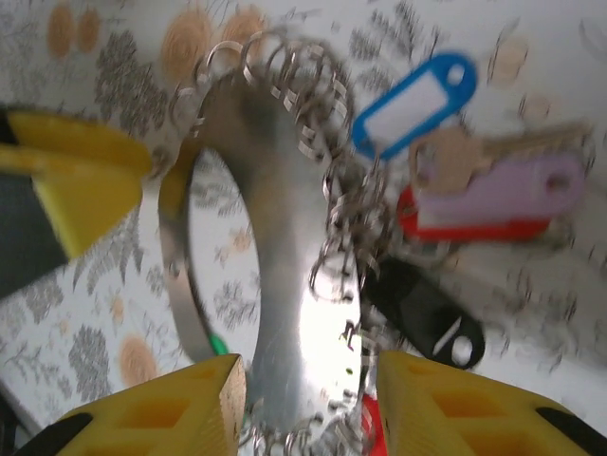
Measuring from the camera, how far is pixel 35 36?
296mm

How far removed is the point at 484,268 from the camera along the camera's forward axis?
0.125m

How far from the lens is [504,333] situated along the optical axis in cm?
12.2

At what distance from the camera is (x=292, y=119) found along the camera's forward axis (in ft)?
0.541

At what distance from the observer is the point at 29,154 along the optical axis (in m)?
0.141

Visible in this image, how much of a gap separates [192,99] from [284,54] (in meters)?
0.062

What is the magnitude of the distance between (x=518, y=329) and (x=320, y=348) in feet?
0.252

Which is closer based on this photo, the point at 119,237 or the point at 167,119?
the point at 167,119

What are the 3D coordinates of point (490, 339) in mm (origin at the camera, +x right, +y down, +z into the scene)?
(62, 38, 124)

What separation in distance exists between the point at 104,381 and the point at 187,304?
0.366ft

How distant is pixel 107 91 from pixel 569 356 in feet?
0.923

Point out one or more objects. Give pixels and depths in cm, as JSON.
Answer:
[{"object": "black tag", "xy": [427, 318], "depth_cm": 12.3}, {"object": "purple tag", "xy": [531, 180], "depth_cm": 11.7}]

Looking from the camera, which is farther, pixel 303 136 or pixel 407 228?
pixel 303 136

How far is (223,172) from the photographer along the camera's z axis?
0.617 feet

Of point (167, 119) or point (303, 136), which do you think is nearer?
point (303, 136)

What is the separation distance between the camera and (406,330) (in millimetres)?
127

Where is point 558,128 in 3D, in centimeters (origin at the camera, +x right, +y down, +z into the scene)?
(7.7, -3.0, 11.2)

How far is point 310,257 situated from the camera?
0.531 feet
